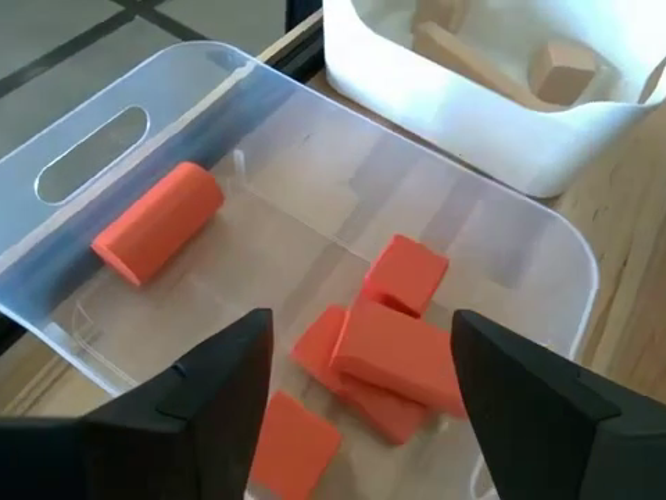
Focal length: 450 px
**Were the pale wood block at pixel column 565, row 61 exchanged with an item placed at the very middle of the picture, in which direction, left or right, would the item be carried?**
right

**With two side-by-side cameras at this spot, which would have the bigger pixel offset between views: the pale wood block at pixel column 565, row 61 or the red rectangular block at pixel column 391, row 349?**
the red rectangular block

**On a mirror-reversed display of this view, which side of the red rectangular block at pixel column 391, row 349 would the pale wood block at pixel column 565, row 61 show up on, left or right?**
left

